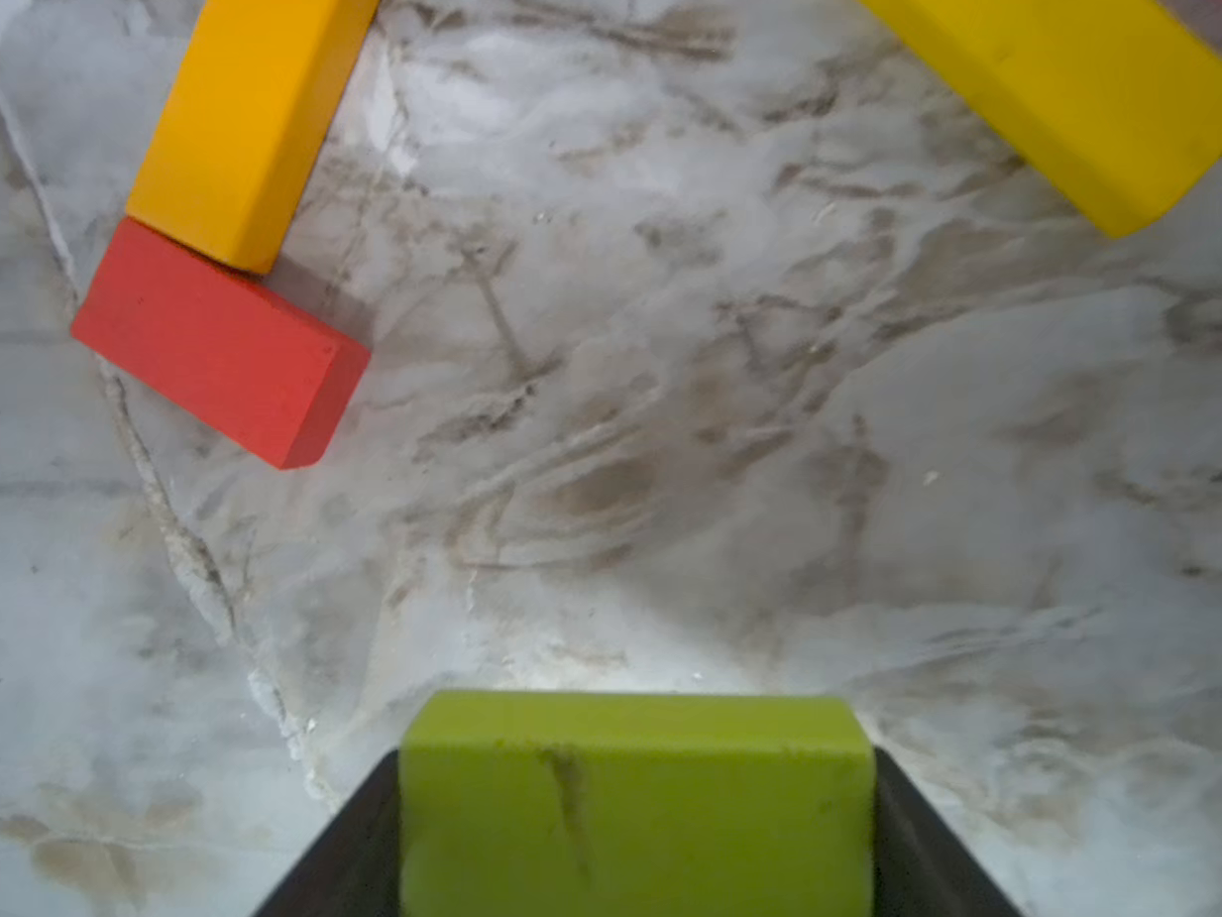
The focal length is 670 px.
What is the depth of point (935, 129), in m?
0.15
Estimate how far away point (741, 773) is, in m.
0.08
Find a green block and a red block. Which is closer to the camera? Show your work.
Green block: at (634, 840), depth ~ 8.0 cm
Red block: at (178, 319), depth ~ 15.0 cm
Depths: 8.0 < 15.0
Closer: green block
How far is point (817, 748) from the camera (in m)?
0.08
